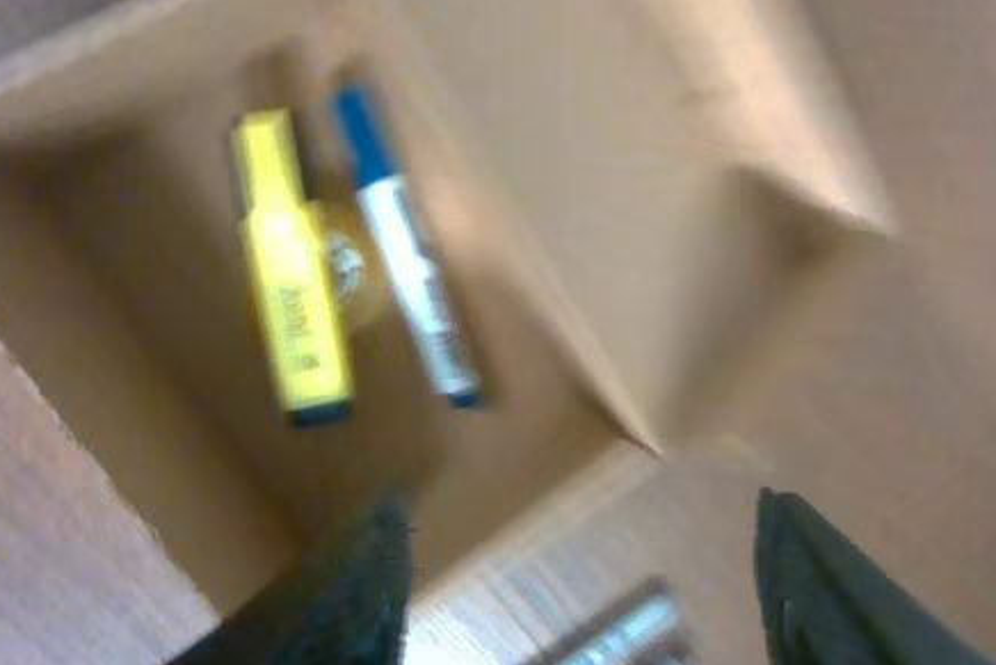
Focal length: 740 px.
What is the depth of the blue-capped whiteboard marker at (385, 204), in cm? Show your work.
True size ≈ 14.7 cm
Endpoints: (341, 90), (464, 405)
Size in the image = √((464 − 341)² + (405 − 90)²) = 338 px
Depth = focal length × true size ÷ size in the image = 740 × 14.7 ÷ 338 = 32.2 cm
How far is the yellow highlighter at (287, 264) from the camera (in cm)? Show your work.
True size ≈ 12.2 cm
Endpoints: (254, 112), (323, 422)
Size in the image = √((323 − 254)² + (422 − 112)²) = 318 px
Depth = focal length × true size ÷ size in the image = 740 × 12.2 ÷ 318 = 28.4 cm
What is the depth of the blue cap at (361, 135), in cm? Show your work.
True size ≈ 4.1 cm
Endpoints: (345, 87), (376, 180)
Size in the image = √((376 − 345)² + (180 − 87)²) = 98 px
Depth = focal length × true size ÷ size in the image = 740 × 4.1 ÷ 98 = 31.0 cm
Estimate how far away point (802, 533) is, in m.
0.08
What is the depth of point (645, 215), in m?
0.28
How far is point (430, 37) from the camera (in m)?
0.23
